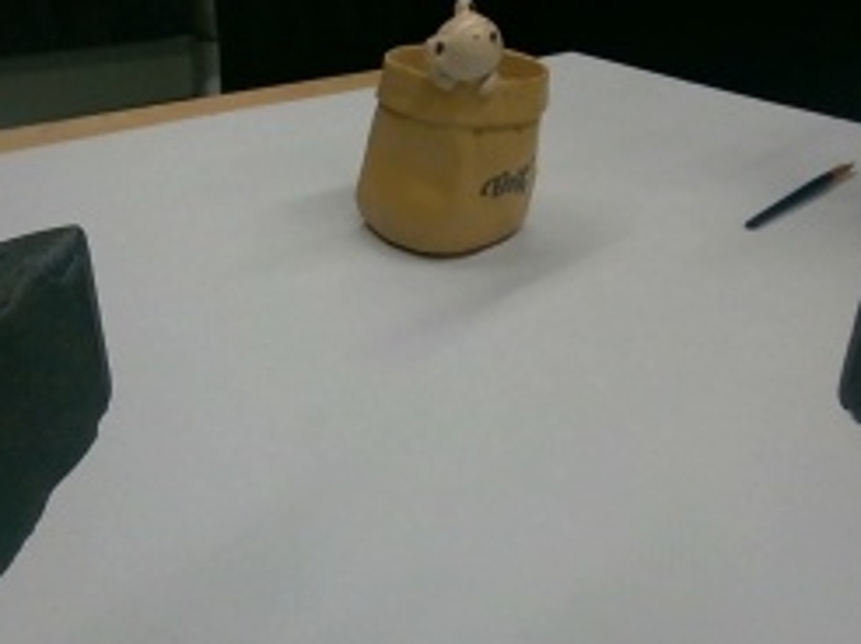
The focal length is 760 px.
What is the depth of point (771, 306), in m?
0.324
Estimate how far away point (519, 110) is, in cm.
32.1
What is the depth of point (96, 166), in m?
0.407
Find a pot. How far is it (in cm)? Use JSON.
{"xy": [449, 155], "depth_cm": 31.6}
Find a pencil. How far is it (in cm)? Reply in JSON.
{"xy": [803, 190], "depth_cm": 44.3}
